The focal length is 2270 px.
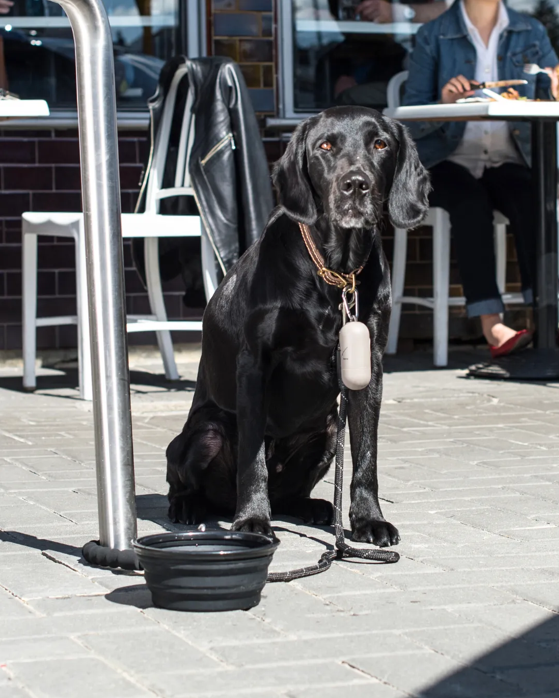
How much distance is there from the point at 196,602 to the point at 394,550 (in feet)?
4.08

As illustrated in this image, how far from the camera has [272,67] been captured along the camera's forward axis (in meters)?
14.4

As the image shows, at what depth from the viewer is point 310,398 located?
21.5ft

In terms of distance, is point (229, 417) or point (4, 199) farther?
point (4, 199)

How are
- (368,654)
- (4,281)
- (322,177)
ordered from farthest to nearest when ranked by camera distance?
(4,281) → (322,177) → (368,654)

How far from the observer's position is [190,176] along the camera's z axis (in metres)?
11.7

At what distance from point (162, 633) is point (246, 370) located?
1.78 m

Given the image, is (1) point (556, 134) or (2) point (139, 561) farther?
(1) point (556, 134)

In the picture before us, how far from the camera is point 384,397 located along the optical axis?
37.6ft

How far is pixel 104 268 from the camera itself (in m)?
5.39

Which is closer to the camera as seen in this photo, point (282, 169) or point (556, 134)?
point (282, 169)

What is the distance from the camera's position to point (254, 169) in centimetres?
1165

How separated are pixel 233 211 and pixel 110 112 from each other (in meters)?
6.19

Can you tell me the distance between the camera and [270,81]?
14.4 m

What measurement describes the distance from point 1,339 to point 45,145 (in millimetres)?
1209

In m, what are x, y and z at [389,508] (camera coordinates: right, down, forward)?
(0.34, 0.50, 7.08)

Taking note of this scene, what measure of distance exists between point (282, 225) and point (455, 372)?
265 inches

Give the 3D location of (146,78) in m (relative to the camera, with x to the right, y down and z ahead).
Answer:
(-0.82, -1.68, 14.03)

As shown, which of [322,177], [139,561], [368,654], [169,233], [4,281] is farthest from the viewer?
[4,281]

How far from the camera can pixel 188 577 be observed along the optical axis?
4.85 m

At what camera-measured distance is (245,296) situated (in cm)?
652

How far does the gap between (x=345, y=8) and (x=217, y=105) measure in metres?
3.28

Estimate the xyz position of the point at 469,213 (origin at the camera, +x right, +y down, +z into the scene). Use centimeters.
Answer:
(107, -76, 1270)
